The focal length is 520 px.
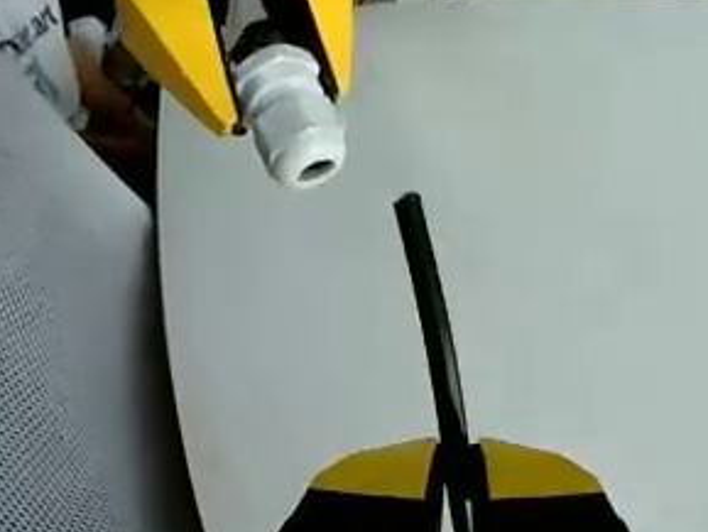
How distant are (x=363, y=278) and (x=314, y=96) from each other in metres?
0.213

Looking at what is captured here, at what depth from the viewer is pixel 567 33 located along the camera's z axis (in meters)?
0.532

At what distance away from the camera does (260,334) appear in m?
0.296

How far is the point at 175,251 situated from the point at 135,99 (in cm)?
62.0

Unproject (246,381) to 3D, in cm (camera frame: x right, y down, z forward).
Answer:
(-6.0, 6.4, 27.8)

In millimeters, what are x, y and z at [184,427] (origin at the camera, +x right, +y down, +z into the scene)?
(-92, 87, 259)

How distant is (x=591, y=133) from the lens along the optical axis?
16.08 inches

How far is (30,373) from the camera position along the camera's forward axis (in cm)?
21.8

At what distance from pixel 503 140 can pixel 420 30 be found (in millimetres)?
206

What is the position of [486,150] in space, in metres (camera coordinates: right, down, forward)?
(0.104, -0.090, 0.393)

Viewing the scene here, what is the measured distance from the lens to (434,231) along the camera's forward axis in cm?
34.2

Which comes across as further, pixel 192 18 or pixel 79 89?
pixel 79 89

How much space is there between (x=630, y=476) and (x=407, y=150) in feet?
0.921

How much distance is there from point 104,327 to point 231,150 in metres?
0.179

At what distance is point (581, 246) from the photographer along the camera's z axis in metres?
0.329

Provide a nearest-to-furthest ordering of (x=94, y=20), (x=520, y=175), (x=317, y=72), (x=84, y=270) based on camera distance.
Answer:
1. (x=317, y=72)
2. (x=84, y=270)
3. (x=520, y=175)
4. (x=94, y=20)

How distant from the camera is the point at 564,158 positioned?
387 millimetres

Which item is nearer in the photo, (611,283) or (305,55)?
(305,55)

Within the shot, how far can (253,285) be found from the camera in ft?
1.043

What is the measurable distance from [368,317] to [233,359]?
0.267 ft

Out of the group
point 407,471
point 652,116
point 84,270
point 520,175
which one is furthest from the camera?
point 652,116

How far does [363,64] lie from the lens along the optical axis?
1.571 feet

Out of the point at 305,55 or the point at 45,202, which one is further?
the point at 45,202
